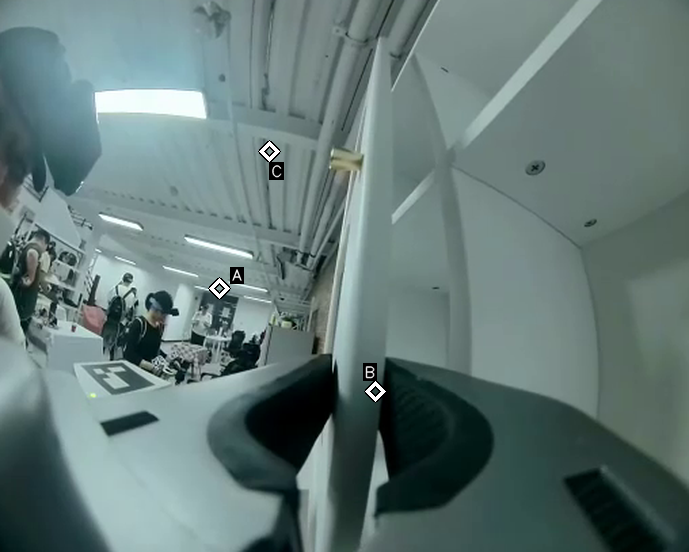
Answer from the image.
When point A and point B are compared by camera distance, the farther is point A.
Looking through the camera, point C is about one hundred fifty-eight centimetres away.
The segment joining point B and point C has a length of two hundred centimetres.
